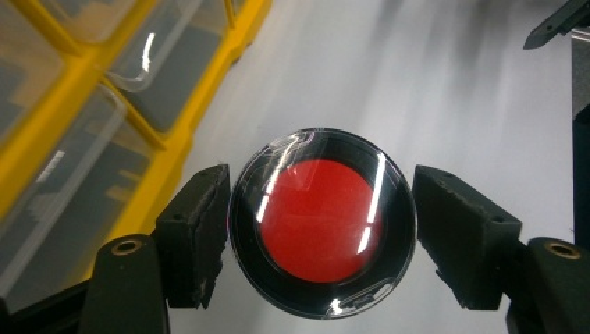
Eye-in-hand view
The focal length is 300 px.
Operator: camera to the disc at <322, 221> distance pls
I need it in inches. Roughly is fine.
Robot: 3 inches
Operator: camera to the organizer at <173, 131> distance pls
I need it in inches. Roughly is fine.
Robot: 9 inches
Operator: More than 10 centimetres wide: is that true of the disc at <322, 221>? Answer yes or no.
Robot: No
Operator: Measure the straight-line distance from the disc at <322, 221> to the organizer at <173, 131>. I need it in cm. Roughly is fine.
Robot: 17 centimetres
